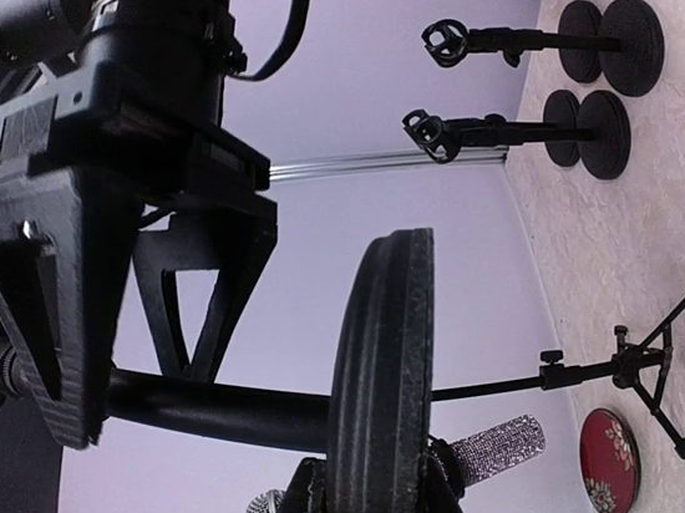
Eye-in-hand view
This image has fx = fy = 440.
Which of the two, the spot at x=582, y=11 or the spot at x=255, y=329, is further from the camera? the spot at x=255, y=329
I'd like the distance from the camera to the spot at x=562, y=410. approx. 64.1 centimeters
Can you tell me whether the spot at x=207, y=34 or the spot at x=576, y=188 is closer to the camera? the spot at x=207, y=34
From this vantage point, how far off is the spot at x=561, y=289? approx. 65.5 centimeters
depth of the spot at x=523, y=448 approx. 30.3 centimeters
